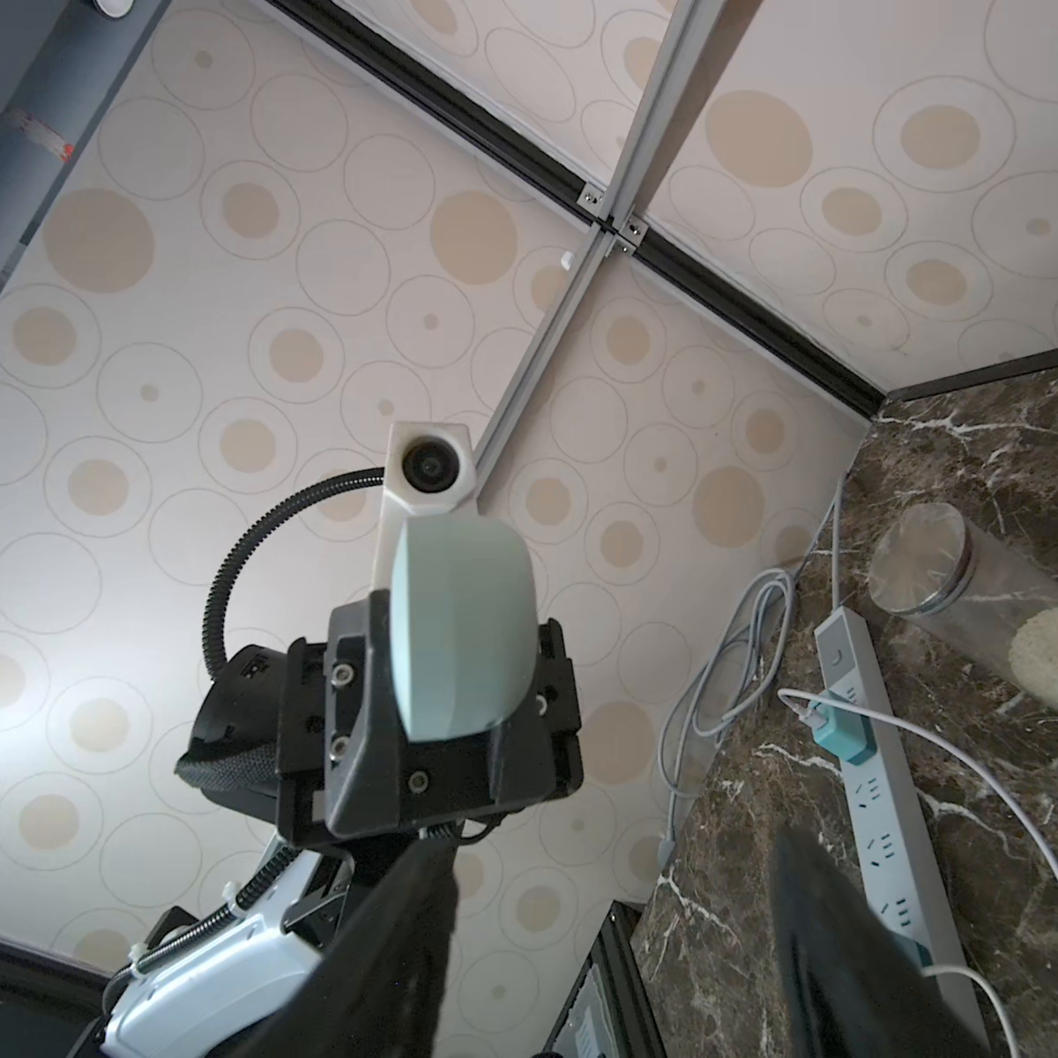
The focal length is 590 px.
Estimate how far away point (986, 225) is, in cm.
51.1
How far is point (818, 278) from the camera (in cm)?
68.0
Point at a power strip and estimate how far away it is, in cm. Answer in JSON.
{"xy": [892, 843], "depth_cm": 42.5}
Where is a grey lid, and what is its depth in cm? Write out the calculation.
Position in the image: (922, 553)
Endpoints: (898, 614), (942, 503)
Span in the image = √((942 - 898)² + (614 - 503)²) = 119 px
Real span ≈ 6.8 cm
Depth = focal length · real span / span in the image = 590 · 6.8 / 119 = 33.7 cm
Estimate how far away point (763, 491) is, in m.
0.826
